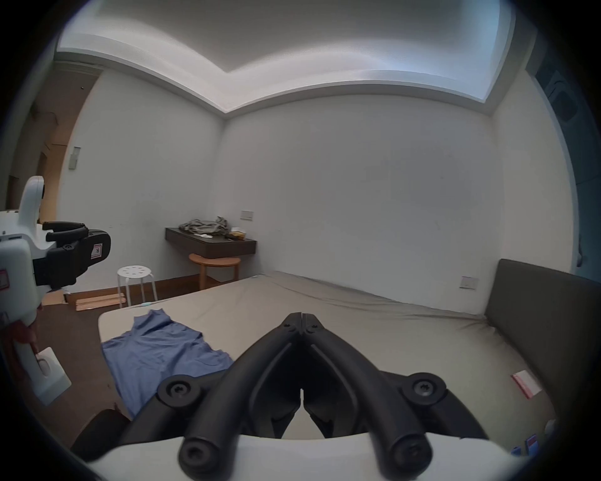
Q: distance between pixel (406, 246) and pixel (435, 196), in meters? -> 0.474 meters
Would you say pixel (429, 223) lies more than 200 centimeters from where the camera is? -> No
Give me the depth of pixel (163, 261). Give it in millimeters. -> 1727 millimeters
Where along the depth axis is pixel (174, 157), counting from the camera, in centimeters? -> 160.4 centimeters
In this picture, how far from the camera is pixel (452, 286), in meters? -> 1.044 meters
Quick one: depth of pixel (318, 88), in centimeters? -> 133.9 centimeters
